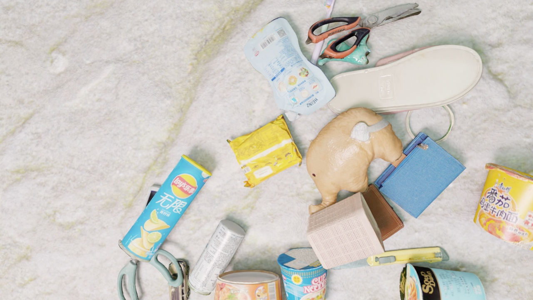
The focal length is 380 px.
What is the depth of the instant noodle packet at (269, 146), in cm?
75.3
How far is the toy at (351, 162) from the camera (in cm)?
71.2
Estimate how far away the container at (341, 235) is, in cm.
67.9
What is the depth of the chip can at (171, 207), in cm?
75.2
